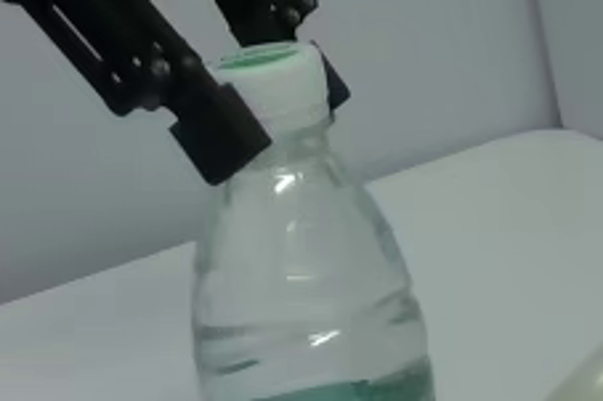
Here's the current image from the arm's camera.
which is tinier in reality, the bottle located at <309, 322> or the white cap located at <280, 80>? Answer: the white cap
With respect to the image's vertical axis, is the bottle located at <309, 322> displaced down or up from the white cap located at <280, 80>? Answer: down
